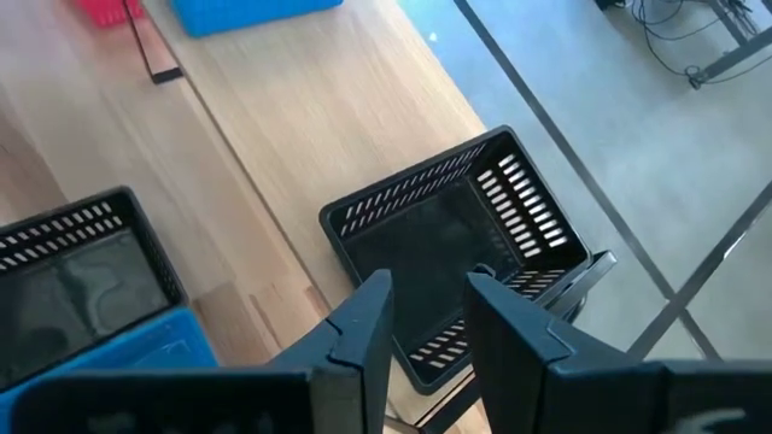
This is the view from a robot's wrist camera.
Which side edge of the frame is the blue basket at (210, 17) closest to: right or left? Format: JSON
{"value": "left"}
The black basket at (89, 281) sits toward which compass direction, east or west, if this photo was taken with the camera level and looking north? Format: JSON
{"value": "west"}
